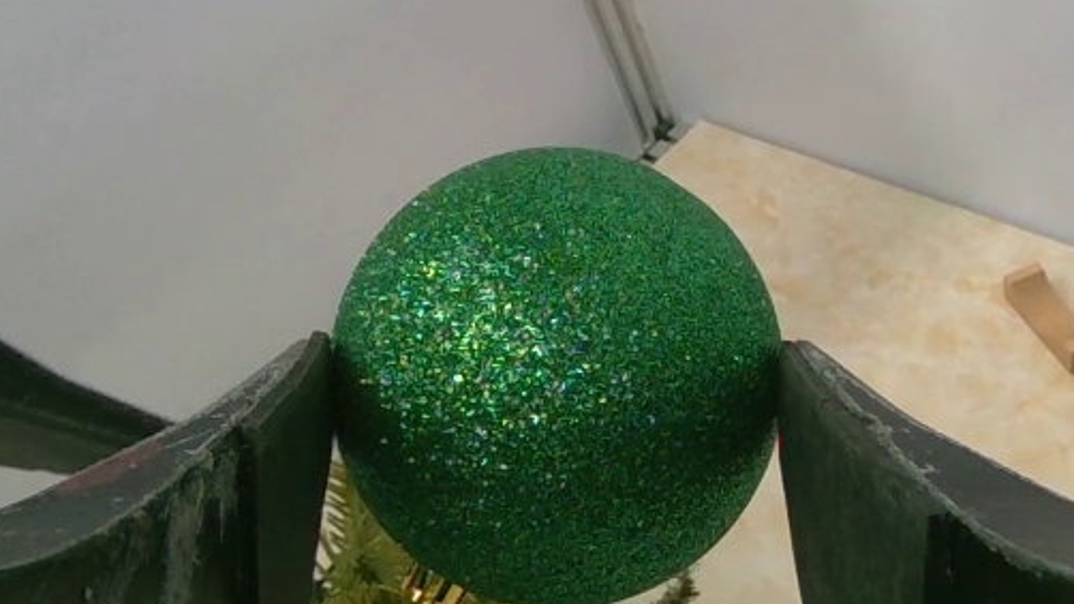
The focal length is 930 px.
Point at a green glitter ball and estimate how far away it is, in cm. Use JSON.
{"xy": [557, 333], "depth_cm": 12.5}
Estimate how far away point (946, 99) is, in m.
0.663
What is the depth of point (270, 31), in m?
0.673
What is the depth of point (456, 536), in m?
0.128
